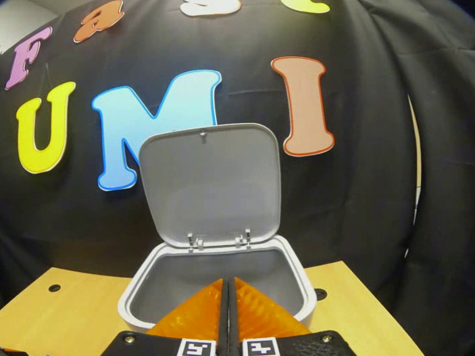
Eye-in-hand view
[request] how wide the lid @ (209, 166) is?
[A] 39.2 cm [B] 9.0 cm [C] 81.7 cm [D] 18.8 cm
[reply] [D] 18.8 cm
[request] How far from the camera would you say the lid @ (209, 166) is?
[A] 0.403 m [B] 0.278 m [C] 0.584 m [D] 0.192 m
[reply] [B] 0.278 m
